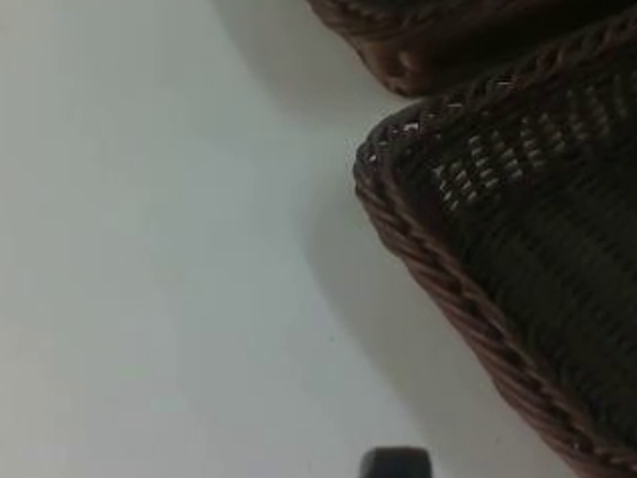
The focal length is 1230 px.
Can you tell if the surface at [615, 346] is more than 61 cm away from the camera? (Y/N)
N.

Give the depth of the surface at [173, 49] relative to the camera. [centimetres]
Approximately 61.1 cm.

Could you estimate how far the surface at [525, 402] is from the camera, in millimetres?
Approximately 399 mm.

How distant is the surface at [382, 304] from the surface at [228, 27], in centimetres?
Approximately 18.9 cm.

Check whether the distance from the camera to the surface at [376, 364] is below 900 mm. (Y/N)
Y.

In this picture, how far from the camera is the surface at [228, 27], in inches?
Approximately 24.4 in.

